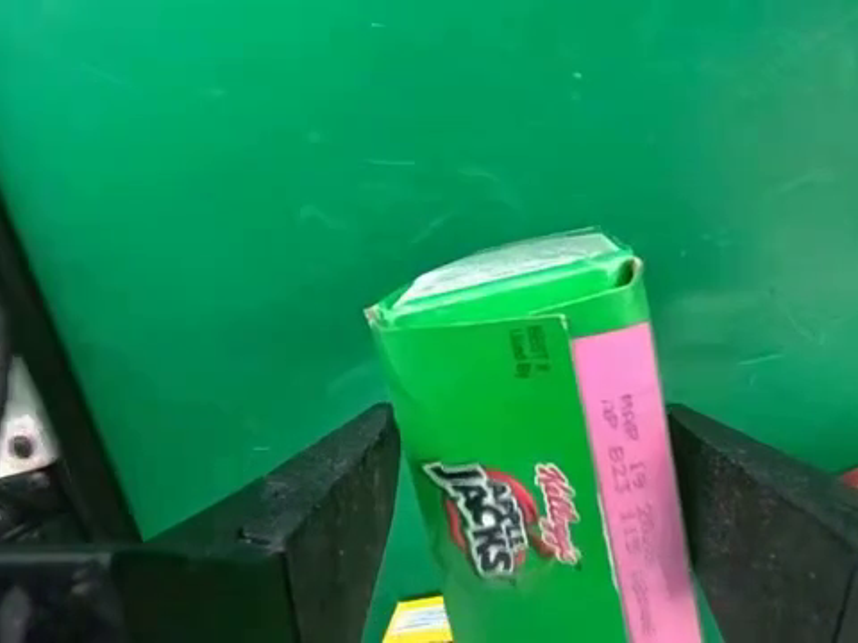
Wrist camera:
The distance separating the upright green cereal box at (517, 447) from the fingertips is 0.9 inches.
